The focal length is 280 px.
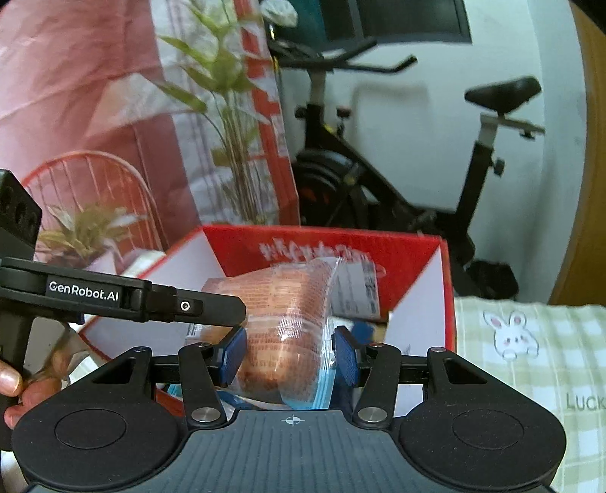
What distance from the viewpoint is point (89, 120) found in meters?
0.43

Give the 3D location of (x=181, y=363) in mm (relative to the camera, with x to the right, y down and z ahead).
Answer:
(-34, 31, 81)

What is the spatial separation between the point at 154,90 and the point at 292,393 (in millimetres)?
694

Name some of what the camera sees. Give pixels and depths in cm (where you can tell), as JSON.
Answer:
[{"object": "red wire chair", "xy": [87, 190]}, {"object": "leafy plant", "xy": [224, 114], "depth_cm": 69.4}, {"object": "box", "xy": [417, 247], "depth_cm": 26.4}, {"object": "rabbit", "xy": [511, 334], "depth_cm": 27.2}]

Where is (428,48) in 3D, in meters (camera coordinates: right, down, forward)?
(0.511, -0.803, 0.722)

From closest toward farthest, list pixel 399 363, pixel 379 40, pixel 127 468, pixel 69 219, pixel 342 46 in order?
pixel 127 468 → pixel 399 363 → pixel 69 219 → pixel 379 40 → pixel 342 46

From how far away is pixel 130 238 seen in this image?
591mm

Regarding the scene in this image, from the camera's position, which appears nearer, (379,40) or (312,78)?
(312,78)

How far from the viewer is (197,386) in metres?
0.07

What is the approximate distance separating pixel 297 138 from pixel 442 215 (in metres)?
0.60

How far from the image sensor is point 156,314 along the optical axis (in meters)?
0.12

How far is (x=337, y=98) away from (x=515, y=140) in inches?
30.02

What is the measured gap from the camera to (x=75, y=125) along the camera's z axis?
0.41 metres

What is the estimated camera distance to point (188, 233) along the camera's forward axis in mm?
722

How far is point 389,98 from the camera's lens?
0.94 m

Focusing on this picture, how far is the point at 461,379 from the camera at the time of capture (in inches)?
2.71

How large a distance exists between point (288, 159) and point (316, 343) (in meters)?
0.88

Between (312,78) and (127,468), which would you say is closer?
(127,468)
